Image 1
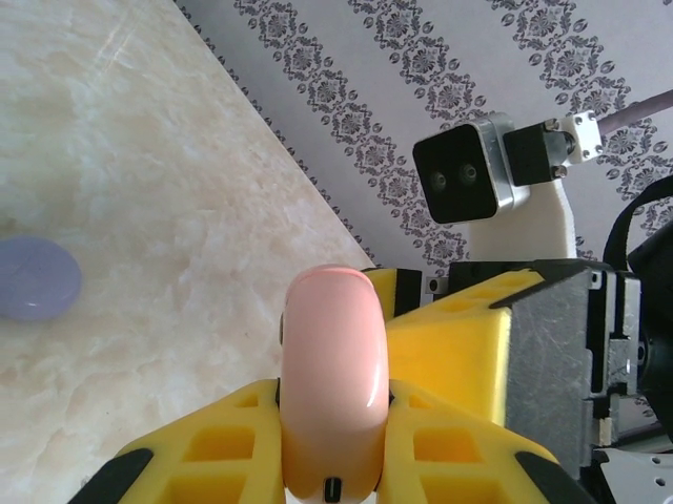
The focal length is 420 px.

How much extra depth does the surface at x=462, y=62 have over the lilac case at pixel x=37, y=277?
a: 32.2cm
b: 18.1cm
a
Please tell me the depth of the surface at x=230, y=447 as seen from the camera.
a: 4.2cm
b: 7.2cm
b
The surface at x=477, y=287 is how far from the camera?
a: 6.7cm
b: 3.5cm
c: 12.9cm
c
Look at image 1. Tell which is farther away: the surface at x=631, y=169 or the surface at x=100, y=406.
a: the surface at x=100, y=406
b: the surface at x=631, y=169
b
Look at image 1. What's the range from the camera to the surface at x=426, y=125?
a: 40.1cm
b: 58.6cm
b
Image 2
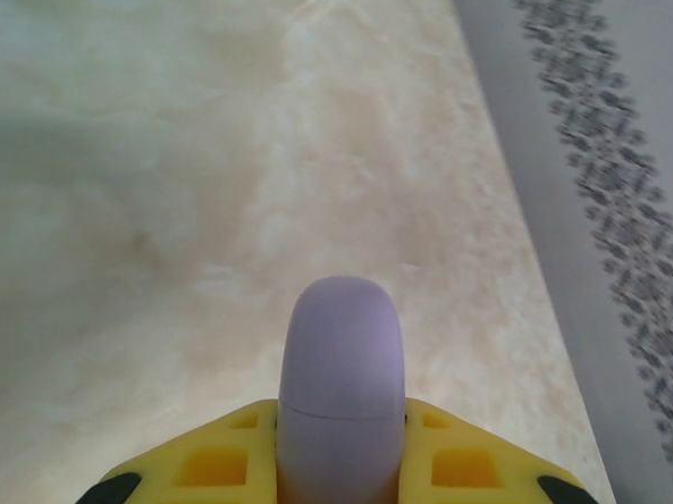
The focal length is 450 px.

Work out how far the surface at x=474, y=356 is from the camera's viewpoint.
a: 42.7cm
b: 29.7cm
b
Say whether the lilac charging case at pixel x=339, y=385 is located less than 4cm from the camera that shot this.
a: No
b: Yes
a
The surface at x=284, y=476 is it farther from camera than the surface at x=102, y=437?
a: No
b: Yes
a
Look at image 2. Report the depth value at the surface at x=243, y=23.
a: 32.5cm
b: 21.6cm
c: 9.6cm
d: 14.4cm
b
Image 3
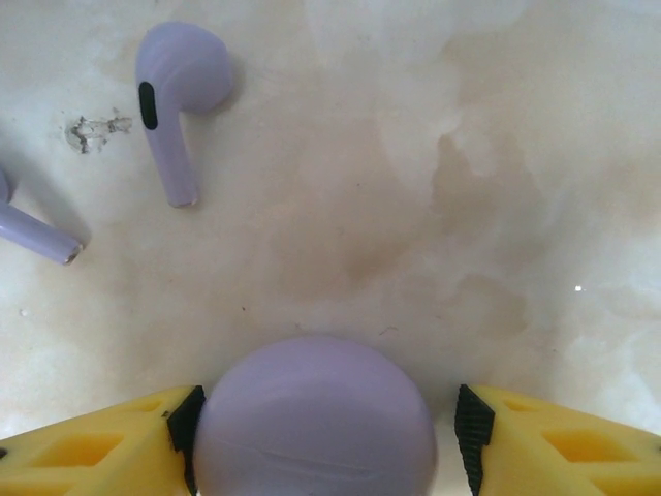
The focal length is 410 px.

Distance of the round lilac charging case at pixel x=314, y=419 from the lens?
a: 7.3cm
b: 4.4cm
a
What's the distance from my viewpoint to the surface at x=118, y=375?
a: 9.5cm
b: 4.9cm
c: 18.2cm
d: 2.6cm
a
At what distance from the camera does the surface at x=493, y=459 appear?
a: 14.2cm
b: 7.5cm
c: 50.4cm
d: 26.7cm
b
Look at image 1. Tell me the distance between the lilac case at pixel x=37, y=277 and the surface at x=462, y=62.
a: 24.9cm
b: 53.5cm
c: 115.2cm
b
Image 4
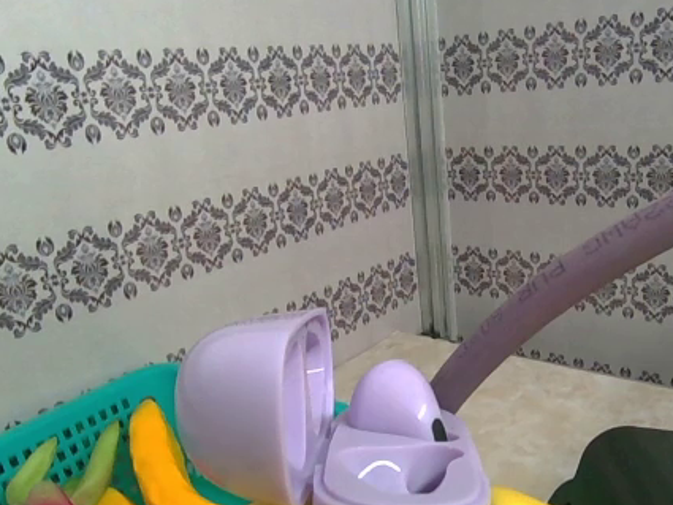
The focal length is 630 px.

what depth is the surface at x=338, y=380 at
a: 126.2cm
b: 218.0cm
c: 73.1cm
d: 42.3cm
c
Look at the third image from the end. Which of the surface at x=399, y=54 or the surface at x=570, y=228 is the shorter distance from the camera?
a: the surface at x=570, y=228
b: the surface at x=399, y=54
b
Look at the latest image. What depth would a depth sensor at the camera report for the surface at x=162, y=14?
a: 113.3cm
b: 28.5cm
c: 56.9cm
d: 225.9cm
c
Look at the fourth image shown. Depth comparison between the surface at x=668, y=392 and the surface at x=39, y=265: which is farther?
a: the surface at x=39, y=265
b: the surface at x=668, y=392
b
